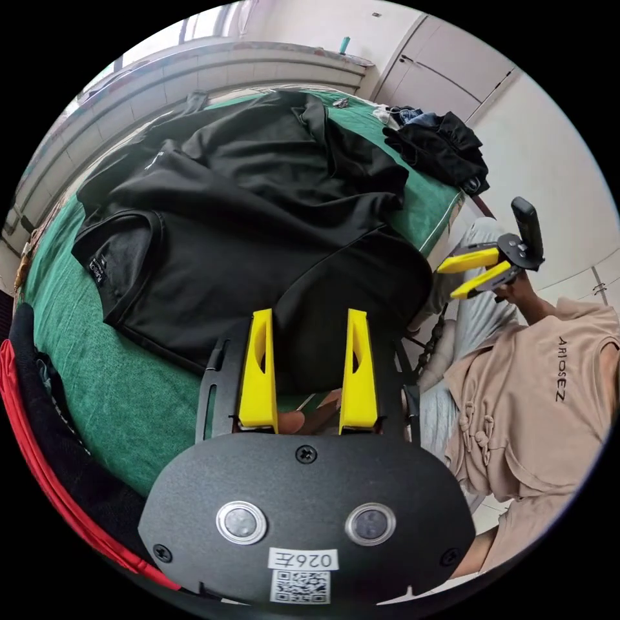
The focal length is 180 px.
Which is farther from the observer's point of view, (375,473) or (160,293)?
(160,293)

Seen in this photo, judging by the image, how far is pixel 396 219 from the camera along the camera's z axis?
0.292 metres

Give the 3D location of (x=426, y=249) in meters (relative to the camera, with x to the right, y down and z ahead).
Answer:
(0.221, -0.129, 0.300)

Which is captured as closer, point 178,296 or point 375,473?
point 375,473

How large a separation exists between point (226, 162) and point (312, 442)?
0.398 m

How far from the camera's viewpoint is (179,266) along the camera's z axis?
0.574ft

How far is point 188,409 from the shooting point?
0.155m

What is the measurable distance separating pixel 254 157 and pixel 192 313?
302 millimetres

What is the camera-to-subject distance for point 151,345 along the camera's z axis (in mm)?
151

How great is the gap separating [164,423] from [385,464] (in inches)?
9.16

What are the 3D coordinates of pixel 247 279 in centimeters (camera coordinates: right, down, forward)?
(-7.2, -4.0, 19.0)

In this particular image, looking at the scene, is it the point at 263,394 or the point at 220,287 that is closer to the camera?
the point at 263,394

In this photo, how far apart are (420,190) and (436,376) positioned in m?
0.486

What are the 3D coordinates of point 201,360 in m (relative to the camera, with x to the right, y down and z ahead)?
(-0.116, 0.046, 0.165)

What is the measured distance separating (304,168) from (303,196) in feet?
0.285

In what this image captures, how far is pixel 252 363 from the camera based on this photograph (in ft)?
0.271

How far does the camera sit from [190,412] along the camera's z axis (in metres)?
0.154

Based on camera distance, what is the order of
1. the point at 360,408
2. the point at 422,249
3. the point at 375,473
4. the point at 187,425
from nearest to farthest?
the point at 375,473, the point at 360,408, the point at 187,425, the point at 422,249

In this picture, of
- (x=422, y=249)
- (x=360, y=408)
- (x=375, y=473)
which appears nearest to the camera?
(x=375, y=473)

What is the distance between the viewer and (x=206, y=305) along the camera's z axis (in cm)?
18.0

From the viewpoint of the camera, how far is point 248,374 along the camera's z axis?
0.077m

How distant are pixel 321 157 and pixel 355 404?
16.65 inches

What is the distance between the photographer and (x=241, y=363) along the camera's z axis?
82 millimetres
